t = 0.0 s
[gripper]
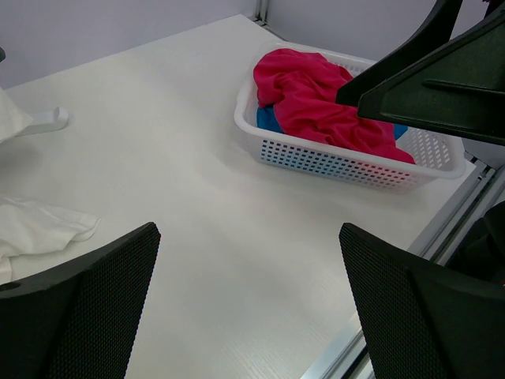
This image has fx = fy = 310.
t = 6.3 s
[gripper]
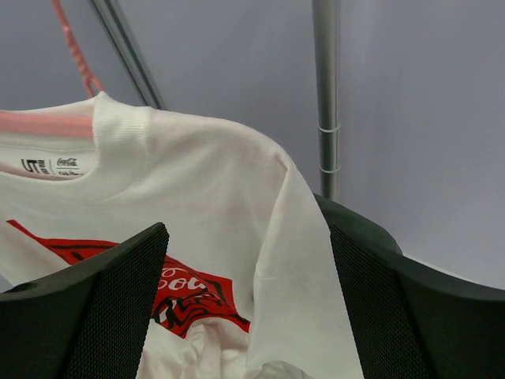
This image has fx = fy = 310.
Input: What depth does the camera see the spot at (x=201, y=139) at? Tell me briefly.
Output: Depth: 143 mm.
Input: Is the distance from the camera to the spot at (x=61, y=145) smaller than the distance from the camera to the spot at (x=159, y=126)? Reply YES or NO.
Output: NO
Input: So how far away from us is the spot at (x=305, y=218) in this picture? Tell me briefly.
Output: Its depth is about 168 mm.
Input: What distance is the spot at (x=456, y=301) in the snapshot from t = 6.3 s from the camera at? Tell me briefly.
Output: Roughly 60 mm from the viewpoint.
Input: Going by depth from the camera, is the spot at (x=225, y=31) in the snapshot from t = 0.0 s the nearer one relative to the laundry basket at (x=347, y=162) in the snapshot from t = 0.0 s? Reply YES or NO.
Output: NO
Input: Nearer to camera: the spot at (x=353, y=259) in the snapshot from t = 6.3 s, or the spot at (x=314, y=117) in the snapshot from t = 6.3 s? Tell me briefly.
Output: Closer: the spot at (x=353, y=259) in the snapshot from t = 6.3 s
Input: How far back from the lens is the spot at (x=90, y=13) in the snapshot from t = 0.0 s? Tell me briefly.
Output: It's about 594 mm away.
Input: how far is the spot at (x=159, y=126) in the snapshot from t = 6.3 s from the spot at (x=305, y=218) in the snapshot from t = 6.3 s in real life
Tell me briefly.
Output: It comes to 89 mm.
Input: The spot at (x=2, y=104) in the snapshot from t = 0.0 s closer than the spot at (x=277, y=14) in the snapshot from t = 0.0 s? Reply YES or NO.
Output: YES
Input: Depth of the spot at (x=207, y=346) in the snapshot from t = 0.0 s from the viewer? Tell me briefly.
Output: That's 363 mm.
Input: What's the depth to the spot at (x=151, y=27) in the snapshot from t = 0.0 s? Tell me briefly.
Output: It's 701 mm away.
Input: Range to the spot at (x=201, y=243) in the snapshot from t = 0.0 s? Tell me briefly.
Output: 439 mm, roughly.
